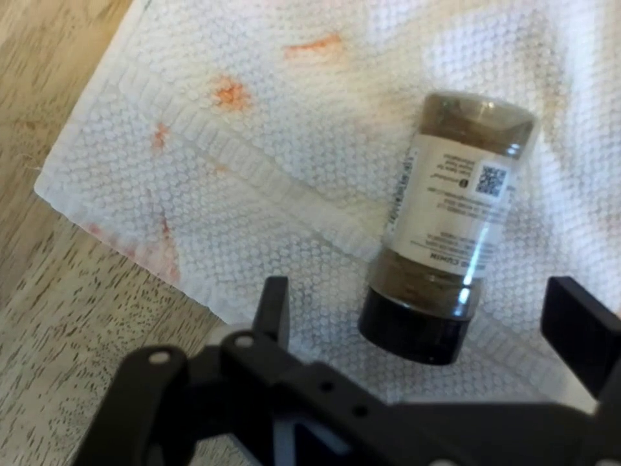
distance camera the label at (452, 203)
(Unit: cm) Reply in plain English.
Answer:
The scene depth at the label at (452, 203) is 18.3 cm.
camera to pixel (225, 312) distance pls
(Unit: cm) Reply in plain English.
Answer:
Pixel (225, 312) sits 22.8 cm from the camera.
Looking at this photo, is pixel (96, 400) or pixel (417, 29) farther from where the picture was taken? Reply in plain English.
Answer:
Between pixel (96, 400) and pixel (417, 29), the greater distance from the camera belongs to pixel (96, 400).
